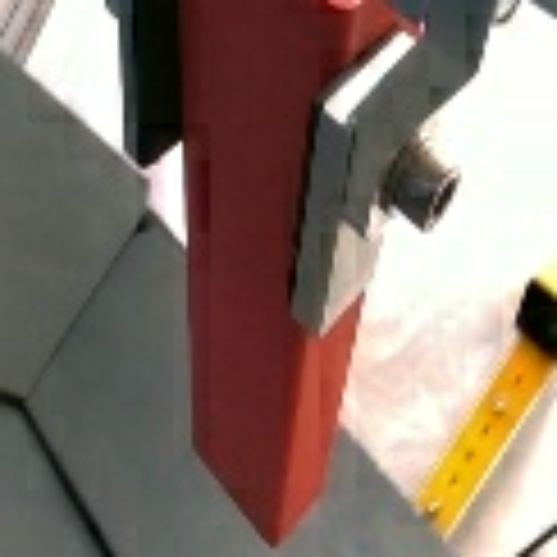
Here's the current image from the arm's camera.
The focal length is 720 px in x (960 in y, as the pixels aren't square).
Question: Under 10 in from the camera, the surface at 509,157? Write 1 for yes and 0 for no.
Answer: 0

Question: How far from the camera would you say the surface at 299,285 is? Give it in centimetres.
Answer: 13 cm

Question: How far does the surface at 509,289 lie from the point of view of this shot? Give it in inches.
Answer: 25 in

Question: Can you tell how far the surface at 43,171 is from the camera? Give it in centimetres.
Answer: 59 cm

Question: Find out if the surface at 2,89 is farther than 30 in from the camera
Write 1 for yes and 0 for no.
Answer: 0

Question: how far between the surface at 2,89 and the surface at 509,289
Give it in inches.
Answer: 17 in

